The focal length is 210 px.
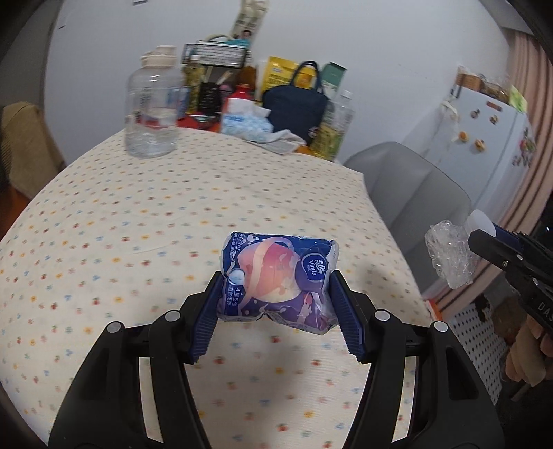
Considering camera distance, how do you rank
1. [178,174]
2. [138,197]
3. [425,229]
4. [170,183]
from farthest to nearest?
[425,229] > [178,174] > [170,183] > [138,197]

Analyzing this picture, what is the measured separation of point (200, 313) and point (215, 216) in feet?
0.71

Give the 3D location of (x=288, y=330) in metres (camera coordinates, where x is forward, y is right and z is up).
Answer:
(0.186, 0.012, -0.106)

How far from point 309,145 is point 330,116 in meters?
0.14

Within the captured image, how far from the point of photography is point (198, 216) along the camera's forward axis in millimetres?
272

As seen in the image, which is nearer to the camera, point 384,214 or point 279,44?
point 384,214

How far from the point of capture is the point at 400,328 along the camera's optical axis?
63mm

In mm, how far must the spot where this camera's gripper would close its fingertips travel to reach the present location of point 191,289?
107

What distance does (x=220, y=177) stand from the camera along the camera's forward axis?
0.36 metres

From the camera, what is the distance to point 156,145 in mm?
349

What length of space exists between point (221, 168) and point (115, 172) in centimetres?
20.6

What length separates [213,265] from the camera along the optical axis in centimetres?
22.1

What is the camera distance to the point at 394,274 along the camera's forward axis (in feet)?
0.97

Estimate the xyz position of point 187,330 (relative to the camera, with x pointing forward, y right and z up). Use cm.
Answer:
(6.8, -3.4, -4.2)

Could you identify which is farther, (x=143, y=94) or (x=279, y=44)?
(x=279, y=44)

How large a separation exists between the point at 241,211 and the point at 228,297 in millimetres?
217

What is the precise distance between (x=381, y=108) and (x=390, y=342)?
1.17 meters

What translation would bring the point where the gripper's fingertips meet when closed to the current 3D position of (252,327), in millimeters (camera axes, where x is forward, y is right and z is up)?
(49, -21, -65)

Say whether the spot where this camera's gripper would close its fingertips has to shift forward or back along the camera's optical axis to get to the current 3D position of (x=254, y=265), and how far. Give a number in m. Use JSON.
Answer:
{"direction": "back", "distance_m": 0.025}

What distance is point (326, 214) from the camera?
37.2 centimetres

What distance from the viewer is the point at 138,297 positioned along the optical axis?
0.16 meters

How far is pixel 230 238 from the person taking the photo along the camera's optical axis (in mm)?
120

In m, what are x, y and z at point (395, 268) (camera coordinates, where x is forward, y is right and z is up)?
(0.309, 0.198, -0.079)

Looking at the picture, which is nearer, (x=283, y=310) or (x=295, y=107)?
(x=283, y=310)

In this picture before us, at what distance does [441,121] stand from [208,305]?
4.675ft

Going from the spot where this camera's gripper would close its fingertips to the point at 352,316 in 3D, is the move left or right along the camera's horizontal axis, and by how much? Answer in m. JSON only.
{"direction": "right", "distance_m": 0.031}

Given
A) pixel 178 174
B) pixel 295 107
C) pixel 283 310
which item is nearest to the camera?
pixel 283 310
